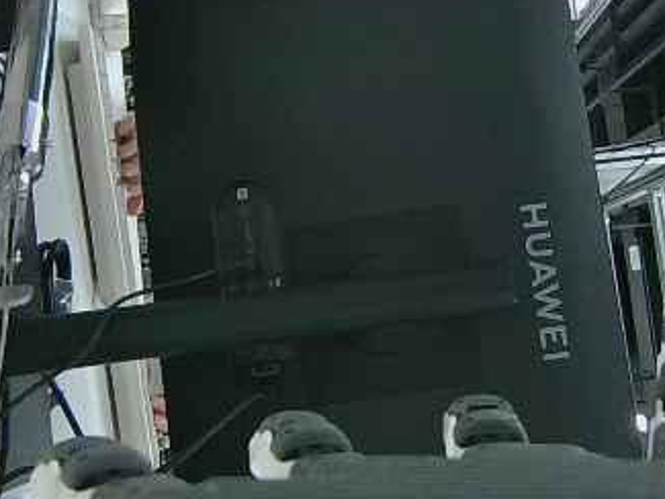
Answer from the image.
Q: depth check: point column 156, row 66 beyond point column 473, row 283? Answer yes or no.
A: Yes.
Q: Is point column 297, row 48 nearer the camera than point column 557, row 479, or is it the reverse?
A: Point column 557, row 479.
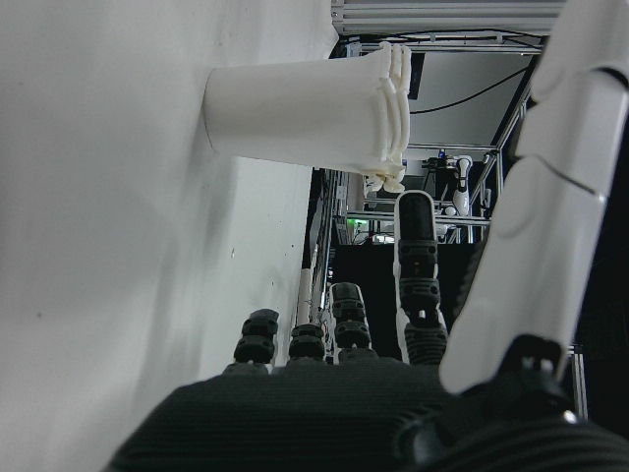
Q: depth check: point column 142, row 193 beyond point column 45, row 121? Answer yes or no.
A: Yes.
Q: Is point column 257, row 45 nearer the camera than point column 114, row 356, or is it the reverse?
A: Point column 114, row 356.
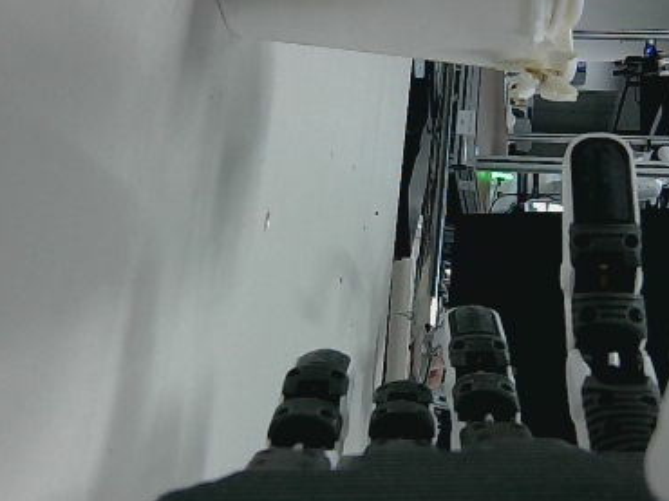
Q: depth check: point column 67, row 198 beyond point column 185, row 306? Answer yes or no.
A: No.
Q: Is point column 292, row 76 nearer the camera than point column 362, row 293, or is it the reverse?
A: Point column 292, row 76.
